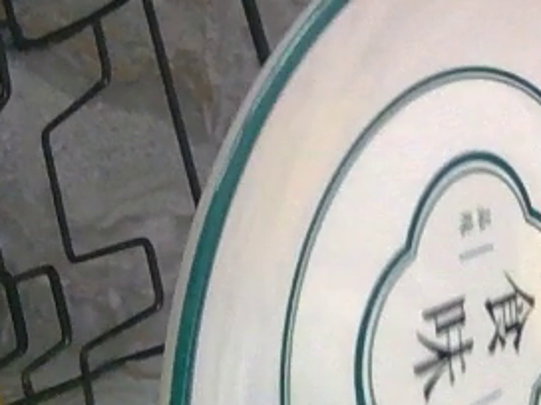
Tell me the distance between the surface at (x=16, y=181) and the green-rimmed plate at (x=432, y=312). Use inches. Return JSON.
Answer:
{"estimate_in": 8.5}
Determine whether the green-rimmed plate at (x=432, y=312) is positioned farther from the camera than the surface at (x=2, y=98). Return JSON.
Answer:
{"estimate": false}
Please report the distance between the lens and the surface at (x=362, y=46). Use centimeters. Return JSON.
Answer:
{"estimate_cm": 14.7}
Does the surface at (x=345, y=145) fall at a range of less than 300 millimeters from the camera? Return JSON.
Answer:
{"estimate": true}
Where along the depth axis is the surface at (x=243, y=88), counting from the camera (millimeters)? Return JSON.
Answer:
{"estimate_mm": 432}
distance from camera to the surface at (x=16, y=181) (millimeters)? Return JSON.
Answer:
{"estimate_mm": 344}
